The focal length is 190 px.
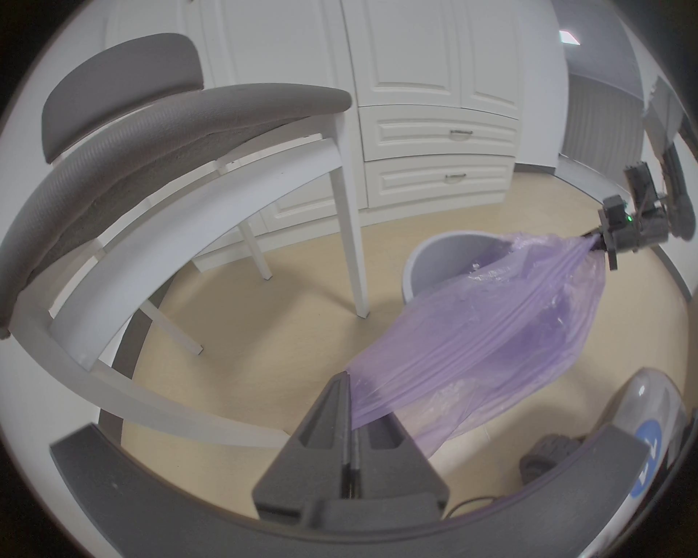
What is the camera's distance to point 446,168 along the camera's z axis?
64.4 centimetres

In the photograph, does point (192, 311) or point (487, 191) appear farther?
point (487, 191)

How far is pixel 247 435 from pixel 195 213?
26.4cm

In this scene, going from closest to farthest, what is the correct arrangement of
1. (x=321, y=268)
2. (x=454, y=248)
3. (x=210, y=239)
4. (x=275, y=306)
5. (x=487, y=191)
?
(x=210, y=239) < (x=454, y=248) < (x=275, y=306) < (x=321, y=268) < (x=487, y=191)

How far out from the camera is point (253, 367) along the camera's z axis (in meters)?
0.400

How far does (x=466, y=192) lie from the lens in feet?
2.409

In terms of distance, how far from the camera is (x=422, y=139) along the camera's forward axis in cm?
55.0

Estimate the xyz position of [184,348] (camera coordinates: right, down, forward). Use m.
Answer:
(-0.519, 0.217, 0.455)

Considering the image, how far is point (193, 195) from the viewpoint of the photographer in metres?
0.093

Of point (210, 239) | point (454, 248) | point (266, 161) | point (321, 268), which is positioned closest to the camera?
point (210, 239)

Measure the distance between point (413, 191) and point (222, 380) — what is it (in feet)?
2.949

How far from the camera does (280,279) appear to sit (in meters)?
0.620

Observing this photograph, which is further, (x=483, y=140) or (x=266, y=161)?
(x=483, y=140)

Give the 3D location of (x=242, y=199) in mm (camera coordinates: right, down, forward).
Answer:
(-82, -62, 126)

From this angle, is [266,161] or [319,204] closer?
[266,161]

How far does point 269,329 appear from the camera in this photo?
1.559 feet

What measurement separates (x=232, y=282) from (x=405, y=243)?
0.662 m

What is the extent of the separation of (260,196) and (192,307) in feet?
2.331

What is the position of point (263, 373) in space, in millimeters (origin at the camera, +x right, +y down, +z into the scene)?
(-200, 218, 388)

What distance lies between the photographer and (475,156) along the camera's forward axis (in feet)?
2.000

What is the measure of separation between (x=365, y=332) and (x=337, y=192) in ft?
1.021

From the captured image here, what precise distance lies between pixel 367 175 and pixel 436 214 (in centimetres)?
37.2

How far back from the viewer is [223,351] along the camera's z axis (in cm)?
44.1
